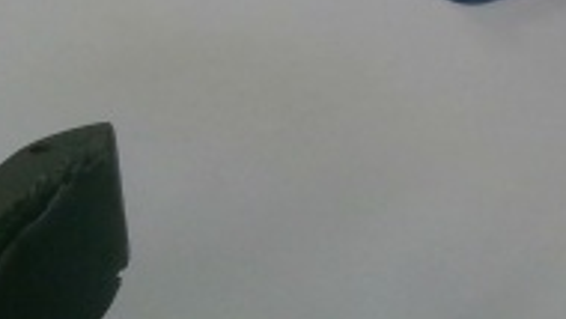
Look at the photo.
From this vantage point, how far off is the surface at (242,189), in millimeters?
208 mm
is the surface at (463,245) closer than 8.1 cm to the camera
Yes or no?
no
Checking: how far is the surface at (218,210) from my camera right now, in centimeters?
20 cm
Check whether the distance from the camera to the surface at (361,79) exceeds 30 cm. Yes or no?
no
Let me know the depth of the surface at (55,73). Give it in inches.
10 in
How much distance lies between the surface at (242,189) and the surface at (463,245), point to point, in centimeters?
7 cm
